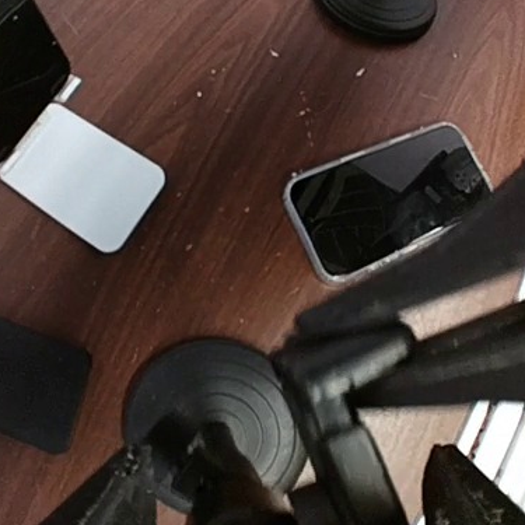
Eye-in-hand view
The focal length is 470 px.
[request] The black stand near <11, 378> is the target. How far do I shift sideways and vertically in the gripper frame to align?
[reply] Left by 6.8 inches and down by 4.0 inches
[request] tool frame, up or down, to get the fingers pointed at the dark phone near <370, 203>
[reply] Down
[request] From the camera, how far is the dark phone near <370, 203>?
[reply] 12.3 inches
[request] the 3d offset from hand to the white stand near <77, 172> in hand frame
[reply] Left by 5.5 inches, up by 0.0 inches and forward by 8.5 inches
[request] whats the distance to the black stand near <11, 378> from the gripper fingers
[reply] 9.3 inches
